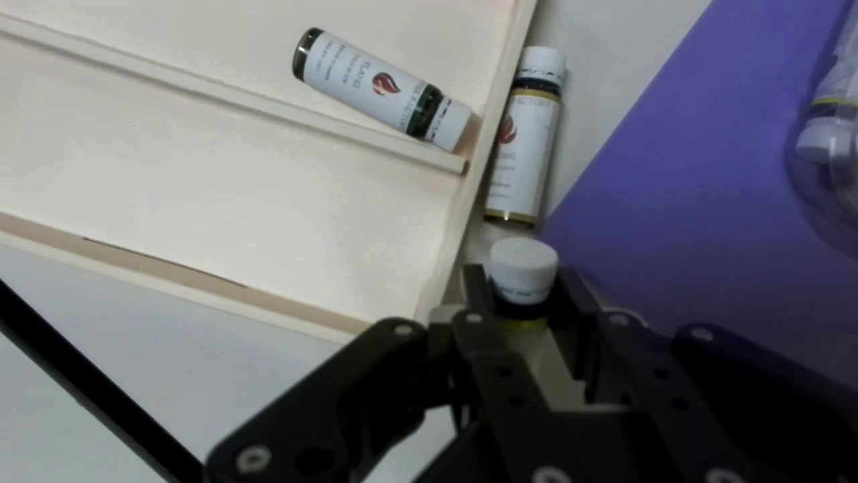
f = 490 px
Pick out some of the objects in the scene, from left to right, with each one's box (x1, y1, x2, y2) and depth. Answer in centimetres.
1. white wooden tray: [0, 0, 536, 338]; 23.2 cm
2. purple sheet: [541, 0, 858, 386]; 23.6 cm

